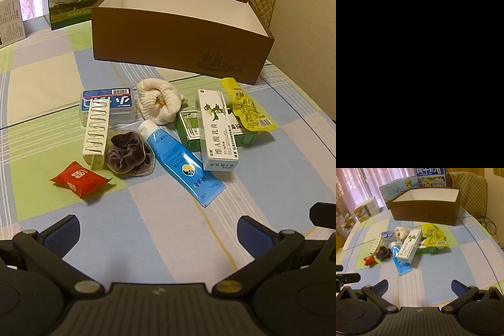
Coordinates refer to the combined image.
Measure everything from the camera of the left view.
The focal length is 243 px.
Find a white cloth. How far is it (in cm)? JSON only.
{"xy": [161, 100], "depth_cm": 34.9}
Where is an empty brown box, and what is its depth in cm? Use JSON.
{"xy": [175, 37], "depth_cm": 40.0}
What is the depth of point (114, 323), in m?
0.046
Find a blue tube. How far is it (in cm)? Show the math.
Position in the image: (182, 163)
Edges: (141, 124), (215, 197)
Span in pixels = √((215 − 141)² + (197 − 124)²) = 104 px
Actual span ≈ 14.1 cm
Depth = focal length × actual span ÷ span in pixels = 243 × 14.1 ÷ 104 = 32.9 cm
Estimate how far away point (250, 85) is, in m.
0.463
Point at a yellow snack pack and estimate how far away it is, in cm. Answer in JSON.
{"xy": [247, 105], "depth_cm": 34.7}
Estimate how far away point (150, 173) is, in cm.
31.7
